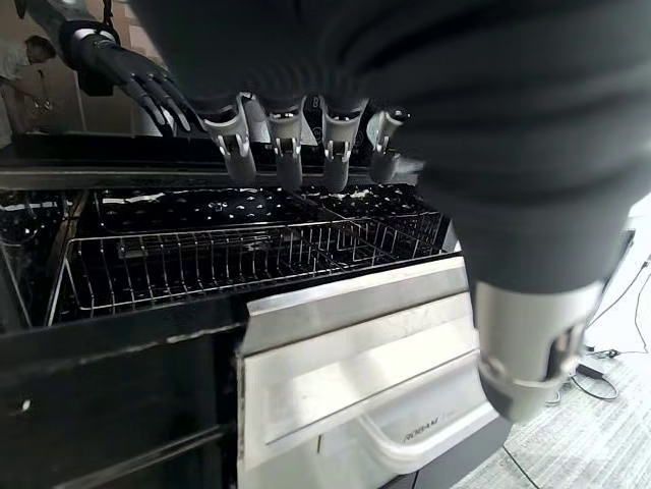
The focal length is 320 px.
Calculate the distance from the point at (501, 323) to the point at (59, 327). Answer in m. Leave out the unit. 0.140
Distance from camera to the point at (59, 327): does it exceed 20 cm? Nope
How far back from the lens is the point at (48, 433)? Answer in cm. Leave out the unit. 12.0
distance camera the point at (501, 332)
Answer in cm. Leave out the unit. 7.0
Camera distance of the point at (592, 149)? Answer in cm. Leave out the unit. 4.8
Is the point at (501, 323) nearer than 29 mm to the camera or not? Nope
